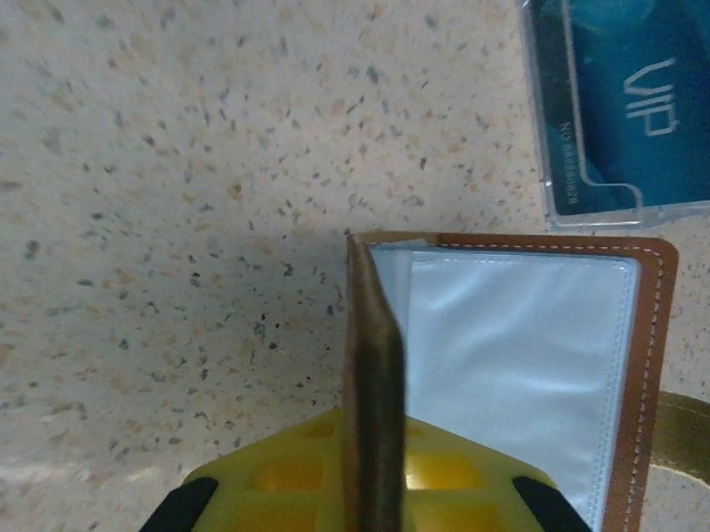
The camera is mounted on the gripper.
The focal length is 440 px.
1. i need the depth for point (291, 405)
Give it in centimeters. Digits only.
12.4
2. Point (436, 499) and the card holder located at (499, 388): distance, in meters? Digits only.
0.073
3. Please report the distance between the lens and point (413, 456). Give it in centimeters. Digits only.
7.1
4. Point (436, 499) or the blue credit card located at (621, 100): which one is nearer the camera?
point (436, 499)
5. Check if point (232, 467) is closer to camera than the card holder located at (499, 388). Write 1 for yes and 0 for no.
1
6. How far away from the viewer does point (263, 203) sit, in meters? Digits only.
0.116
